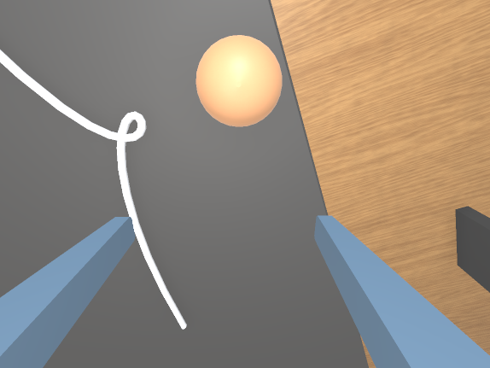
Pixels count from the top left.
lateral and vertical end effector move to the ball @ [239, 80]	0.3 inches right / 2.8 inches up
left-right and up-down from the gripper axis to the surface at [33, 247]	8.2 inches left / 3.5 inches down
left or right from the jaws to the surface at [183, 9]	left
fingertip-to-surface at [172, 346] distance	11.0 inches
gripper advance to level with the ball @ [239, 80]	1.3 inches
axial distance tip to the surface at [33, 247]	3.7 inches
